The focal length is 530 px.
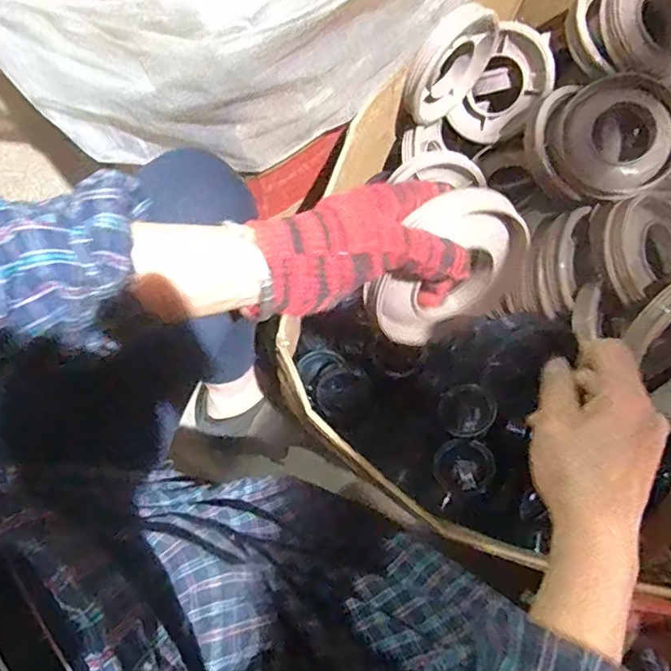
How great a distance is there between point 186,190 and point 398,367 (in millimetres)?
351

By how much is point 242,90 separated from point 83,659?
1.227ft

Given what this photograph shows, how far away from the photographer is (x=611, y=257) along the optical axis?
1.892 ft

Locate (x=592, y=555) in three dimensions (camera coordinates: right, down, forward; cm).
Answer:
(13.9, 12.0, 29.5)

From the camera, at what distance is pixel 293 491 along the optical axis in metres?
0.555

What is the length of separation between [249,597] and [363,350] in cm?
34.1

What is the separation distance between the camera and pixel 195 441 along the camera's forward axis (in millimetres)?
797

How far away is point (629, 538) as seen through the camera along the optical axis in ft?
1.005

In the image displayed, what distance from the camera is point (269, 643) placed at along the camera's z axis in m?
0.389

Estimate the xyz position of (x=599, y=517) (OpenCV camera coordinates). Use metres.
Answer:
(0.146, 0.102, 0.303)

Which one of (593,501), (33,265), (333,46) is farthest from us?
(333,46)

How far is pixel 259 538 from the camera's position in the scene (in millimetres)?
479

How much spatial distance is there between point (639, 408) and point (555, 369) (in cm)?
5.8

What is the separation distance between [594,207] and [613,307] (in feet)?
0.388

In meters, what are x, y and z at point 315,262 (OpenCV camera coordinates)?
(-0.012, -0.043, 0.316)

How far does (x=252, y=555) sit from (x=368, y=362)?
292mm

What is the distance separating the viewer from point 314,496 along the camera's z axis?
0.562 meters

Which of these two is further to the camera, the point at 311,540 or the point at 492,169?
the point at 492,169

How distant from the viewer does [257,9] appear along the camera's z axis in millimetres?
349

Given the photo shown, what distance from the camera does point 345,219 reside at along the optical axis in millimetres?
322

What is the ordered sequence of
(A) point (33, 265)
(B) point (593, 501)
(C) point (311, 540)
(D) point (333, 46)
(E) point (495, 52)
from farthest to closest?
1. (E) point (495, 52)
2. (C) point (311, 540)
3. (D) point (333, 46)
4. (B) point (593, 501)
5. (A) point (33, 265)

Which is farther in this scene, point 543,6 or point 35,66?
point 543,6

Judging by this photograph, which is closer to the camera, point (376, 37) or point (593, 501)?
point (593, 501)
